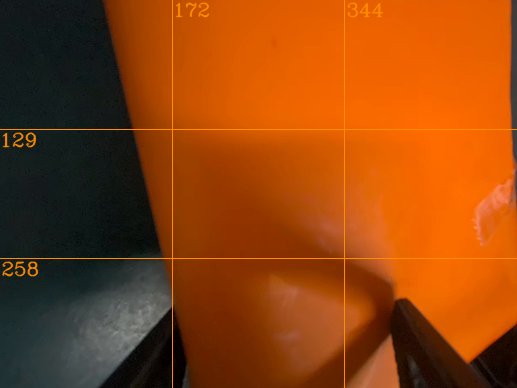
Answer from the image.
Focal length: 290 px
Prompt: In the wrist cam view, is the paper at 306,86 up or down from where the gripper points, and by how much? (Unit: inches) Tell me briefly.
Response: Looks like 2.8 in up.

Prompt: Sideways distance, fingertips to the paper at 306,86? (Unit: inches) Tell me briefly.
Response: My estimate is 0.2 in right.

